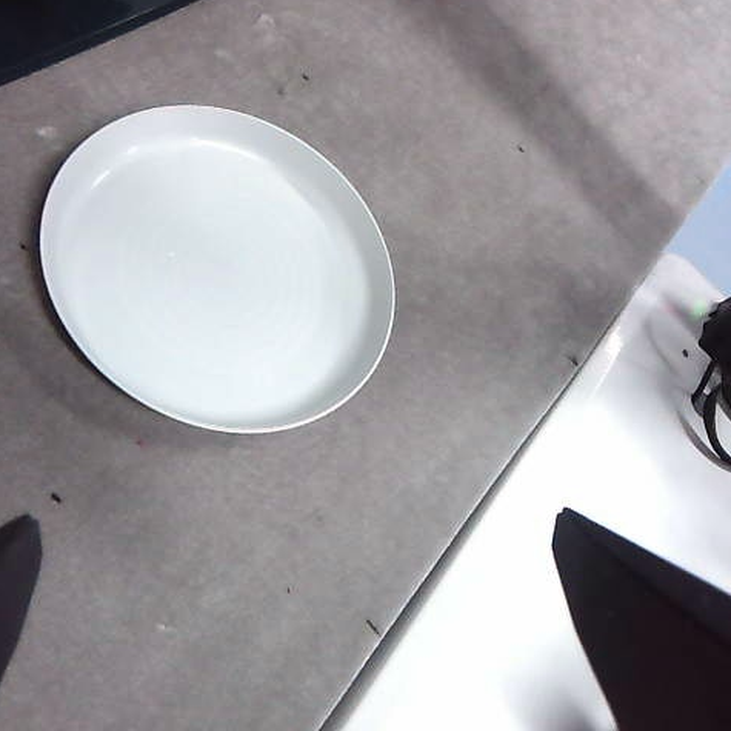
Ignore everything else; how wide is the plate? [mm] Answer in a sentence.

From the image, the width of the plate is estimated at 188 mm.

